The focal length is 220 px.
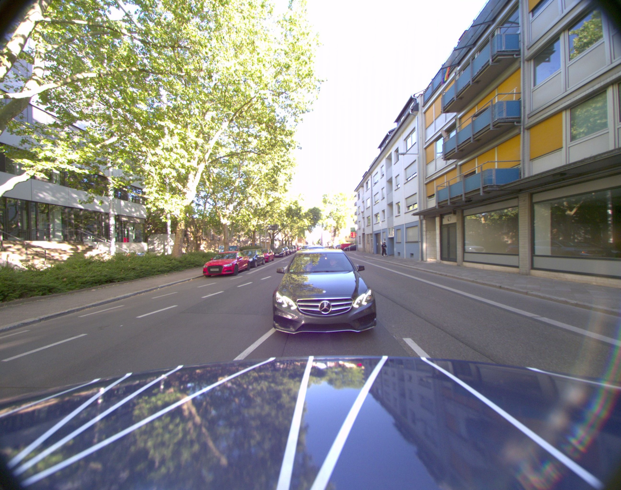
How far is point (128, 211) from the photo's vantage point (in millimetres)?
25148

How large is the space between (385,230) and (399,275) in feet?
53.7

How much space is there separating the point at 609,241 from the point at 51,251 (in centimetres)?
3360

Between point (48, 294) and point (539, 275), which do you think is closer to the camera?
point (48, 294)

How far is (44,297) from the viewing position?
7.06 meters

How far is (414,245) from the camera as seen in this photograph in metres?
19.0

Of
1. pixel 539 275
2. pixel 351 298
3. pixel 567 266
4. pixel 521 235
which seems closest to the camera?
pixel 351 298

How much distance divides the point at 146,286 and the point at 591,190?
17006 millimetres

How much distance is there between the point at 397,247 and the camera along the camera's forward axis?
23.0 meters

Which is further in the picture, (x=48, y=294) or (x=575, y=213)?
(x=575, y=213)

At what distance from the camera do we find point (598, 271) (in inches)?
266

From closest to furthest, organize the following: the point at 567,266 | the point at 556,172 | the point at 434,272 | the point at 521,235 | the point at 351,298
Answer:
the point at 351,298
the point at 556,172
the point at 567,266
the point at 521,235
the point at 434,272

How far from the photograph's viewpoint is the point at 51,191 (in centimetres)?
1787

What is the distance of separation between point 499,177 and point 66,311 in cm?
1578

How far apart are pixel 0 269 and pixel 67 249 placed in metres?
9.70

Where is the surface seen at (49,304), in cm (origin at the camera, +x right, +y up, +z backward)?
(-820, -180, -682)

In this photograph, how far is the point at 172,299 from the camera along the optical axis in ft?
25.0

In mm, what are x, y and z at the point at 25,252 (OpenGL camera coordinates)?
(-16263, -271, -12415)

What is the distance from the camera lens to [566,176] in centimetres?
678

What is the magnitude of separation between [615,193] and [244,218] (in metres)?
30.4

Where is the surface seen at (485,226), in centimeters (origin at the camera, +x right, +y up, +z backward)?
(1020, 121, -1276)

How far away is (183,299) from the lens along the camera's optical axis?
7.62 meters

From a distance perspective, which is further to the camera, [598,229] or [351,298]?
[598,229]
